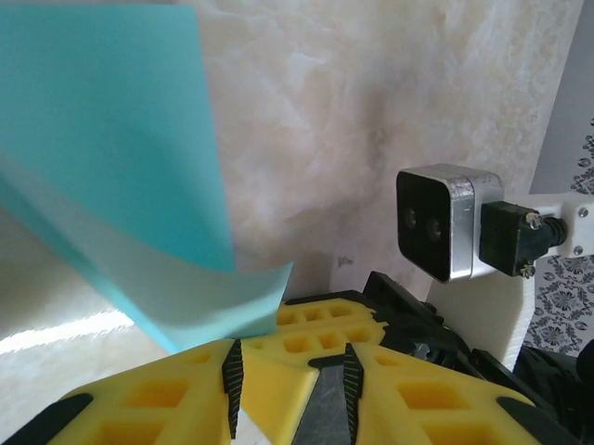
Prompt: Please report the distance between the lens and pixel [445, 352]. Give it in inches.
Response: The estimated depth of pixel [445, 352] from the camera is 5.3 in.

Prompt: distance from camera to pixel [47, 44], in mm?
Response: Pixel [47, 44] sits 85 mm from the camera.

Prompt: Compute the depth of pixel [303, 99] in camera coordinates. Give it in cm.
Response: In this image, the depth of pixel [303, 99] is roughly 15.0 cm.

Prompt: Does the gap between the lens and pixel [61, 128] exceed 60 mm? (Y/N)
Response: Y

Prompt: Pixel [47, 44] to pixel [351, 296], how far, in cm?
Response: From pixel [47, 44] to pixel [351, 296] it is 14.2 cm.

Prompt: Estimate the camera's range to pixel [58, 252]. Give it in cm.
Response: The z-distance from the camera to pixel [58, 252] is 9.8 cm.

